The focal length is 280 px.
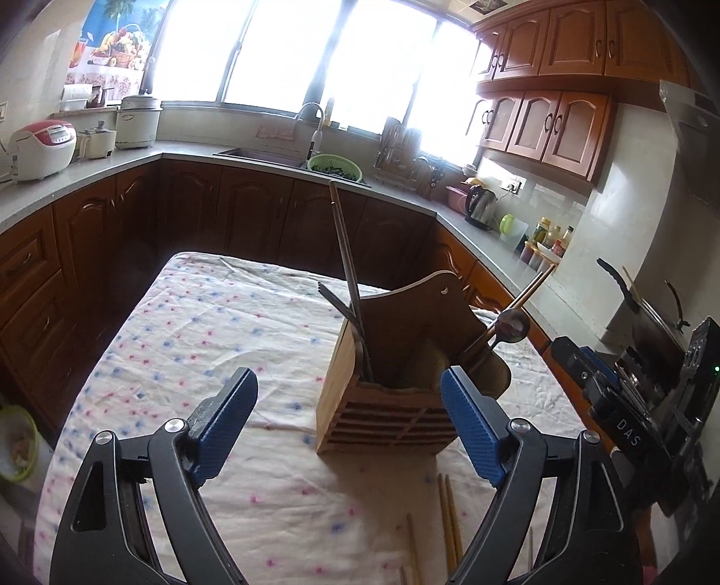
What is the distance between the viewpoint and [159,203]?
1139 millimetres

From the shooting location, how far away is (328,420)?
217 mm

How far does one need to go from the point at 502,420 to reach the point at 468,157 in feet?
7.283

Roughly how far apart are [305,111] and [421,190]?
89.6cm

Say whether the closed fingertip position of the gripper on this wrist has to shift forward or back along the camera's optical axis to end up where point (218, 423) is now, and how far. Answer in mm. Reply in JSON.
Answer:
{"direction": "back", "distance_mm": 52}

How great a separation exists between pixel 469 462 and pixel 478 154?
85.61 inches

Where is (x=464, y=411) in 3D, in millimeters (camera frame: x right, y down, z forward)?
(44, 43, 90)

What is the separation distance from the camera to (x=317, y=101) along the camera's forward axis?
1560 mm

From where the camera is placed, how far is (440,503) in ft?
0.705

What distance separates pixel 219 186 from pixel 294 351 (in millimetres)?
1130

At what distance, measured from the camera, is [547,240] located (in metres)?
1.093

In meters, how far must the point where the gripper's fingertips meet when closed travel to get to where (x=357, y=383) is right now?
0.060

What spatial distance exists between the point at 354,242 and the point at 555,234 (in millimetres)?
1028

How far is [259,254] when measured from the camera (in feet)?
4.506

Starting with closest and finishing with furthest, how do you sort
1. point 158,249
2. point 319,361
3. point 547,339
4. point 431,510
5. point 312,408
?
point 431,510 < point 312,408 < point 319,361 < point 547,339 < point 158,249

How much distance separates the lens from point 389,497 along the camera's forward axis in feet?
0.703

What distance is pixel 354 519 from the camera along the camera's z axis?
0.613 ft

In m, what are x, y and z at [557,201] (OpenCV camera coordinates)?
(1.105, -0.488, 1.081)

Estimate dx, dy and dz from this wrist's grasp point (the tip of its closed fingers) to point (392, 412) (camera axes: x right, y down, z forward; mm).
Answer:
(36, 58, 74)

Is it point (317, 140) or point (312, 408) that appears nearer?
point (312, 408)

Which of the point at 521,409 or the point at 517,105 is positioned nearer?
the point at 521,409

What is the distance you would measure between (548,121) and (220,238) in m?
1.712

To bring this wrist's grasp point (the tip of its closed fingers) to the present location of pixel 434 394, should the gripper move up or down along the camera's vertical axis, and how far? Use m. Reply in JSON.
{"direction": "down", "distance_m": 0.041}

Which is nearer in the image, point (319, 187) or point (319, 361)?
point (319, 361)

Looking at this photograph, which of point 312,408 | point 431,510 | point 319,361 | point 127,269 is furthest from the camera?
point 127,269

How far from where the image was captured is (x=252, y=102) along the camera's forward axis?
152.6 centimetres

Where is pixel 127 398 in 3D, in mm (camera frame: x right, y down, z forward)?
(-226, 106, 205)
